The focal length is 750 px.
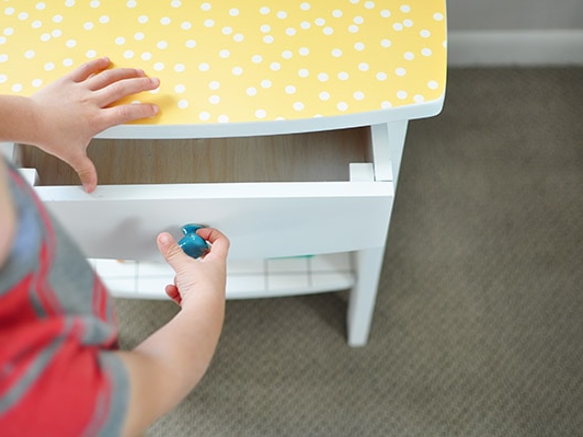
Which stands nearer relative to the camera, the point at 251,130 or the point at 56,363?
the point at 56,363

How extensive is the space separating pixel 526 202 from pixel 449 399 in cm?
36

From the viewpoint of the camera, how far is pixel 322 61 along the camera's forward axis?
67 centimetres

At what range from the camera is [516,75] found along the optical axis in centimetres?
137

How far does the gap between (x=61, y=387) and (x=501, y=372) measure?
82cm

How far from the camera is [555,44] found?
1.36 metres

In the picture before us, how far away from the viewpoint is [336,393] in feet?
3.57

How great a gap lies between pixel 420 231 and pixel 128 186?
0.65m

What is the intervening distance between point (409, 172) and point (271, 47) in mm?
634

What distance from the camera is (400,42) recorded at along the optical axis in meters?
0.68

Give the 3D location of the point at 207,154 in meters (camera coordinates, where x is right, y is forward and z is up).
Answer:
(-0.09, 0.81, 0.07)

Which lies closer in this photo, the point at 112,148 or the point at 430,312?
the point at 112,148

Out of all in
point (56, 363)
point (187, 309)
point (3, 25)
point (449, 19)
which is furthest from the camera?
point (449, 19)

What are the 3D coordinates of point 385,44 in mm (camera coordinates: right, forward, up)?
(84, 679, 157)

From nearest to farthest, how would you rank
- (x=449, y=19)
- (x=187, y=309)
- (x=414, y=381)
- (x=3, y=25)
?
1. (x=187, y=309)
2. (x=3, y=25)
3. (x=414, y=381)
4. (x=449, y=19)

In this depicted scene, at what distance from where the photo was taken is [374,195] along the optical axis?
66 centimetres

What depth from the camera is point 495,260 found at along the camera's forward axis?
1188mm

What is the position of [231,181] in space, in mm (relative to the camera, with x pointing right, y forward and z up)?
(-63, 787, 39)

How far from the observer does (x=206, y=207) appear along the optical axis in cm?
67

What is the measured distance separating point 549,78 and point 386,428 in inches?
28.2

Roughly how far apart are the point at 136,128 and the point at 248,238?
165 mm

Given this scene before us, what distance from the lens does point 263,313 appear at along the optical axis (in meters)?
1.15

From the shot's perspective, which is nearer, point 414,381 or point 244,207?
point 244,207
